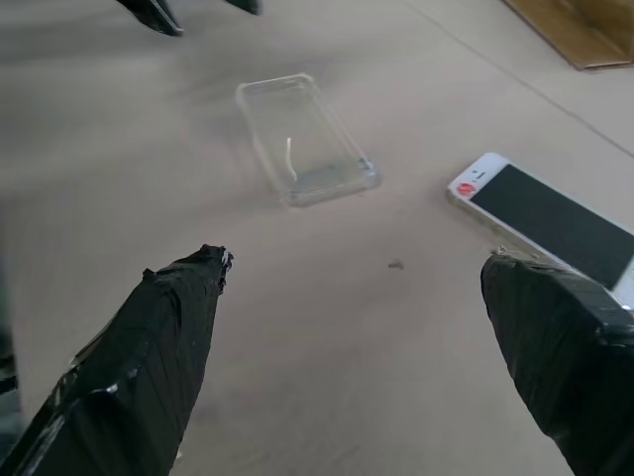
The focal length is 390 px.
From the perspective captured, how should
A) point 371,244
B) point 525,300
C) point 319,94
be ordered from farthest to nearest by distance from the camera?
point 319,94 → point 371,244 → point 525,300

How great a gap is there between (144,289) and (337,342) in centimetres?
12.1

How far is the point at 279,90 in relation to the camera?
0.289 m

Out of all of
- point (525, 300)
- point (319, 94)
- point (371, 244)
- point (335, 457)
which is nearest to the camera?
point (525, 300)

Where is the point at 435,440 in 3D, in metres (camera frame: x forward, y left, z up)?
(0.153, -0.049, -0.080)

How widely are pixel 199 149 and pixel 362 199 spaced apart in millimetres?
110

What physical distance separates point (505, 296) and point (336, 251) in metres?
0.126

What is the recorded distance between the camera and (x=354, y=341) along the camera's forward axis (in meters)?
0.179

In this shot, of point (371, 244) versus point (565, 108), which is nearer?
point (371, 244)

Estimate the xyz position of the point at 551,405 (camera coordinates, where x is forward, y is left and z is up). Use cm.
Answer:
(7.1, -4.4, -3.1)

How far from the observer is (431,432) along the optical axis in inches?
6.10

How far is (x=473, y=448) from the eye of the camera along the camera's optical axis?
5.78 inches

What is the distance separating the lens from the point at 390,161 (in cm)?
25.2

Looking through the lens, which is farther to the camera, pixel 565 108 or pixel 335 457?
pixel 565 108

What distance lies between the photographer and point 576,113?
0.966 feet

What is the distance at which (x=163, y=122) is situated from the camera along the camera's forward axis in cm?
26.7

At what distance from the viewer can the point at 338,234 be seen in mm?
217

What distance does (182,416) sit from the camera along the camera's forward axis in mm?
73

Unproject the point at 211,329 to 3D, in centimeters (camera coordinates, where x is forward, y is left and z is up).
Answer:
(9.5, 2.4, -2.2)

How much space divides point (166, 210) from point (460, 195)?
17.2 cm

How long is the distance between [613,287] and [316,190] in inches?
6.61

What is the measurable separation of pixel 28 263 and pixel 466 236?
0.235 metres

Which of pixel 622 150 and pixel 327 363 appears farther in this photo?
pixel 622 150
